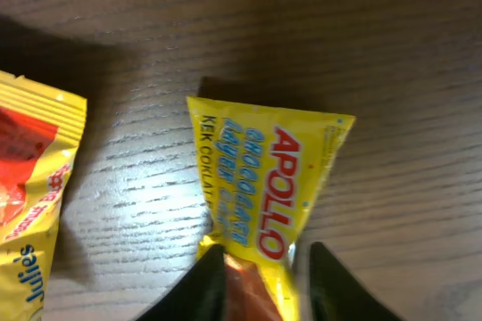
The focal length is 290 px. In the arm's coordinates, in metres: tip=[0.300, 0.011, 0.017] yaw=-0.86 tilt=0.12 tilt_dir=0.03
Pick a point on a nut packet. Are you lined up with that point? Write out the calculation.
Nut packet: at (32, 114)
Going straight down, the gripper lands at: (262, 265)
Gap right in the picture ≈ -0.064 m
Gap up in the picture ≈ 0.050 m
Picture right, in the arm's axes = (cos(yaw), sin(yaw)) = (cos(-0.86), sin(-0.86)) = (0.652, -0.758)
Picture up, in the arm's axes = (-sin(yaw), cos(yaw)) = (0.758, 0.652)
Move = gap right · picture right + gap up · picture up = -0.064 · (0.652, -0.758) + 0.050 · (0.758, 0.652) = (-0.004, 0.081) m
New position = tip + move = (0.300, 0.011) + (-0.004, 0.081) = (0.296, 0.092) m
Distance to move = √((-0.004)² + 0.081²) = 0.081 m
Lined up (within 0.02 m)? 0.081 ≥ 0.02, so no
